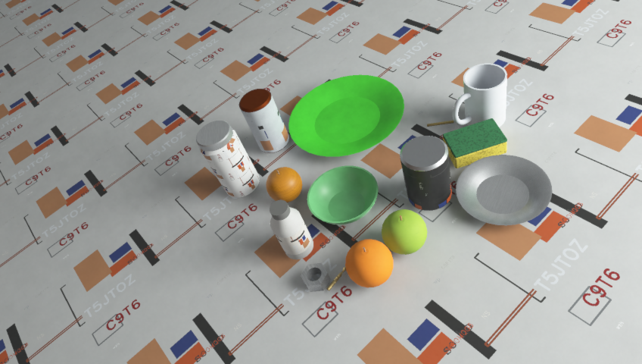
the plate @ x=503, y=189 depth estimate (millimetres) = 797
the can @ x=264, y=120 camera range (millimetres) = 933
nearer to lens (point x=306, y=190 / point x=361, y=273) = point x=361, y=273
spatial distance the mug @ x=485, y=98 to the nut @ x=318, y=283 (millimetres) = 422
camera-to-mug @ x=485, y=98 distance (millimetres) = 836
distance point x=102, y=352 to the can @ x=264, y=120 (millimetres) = 488
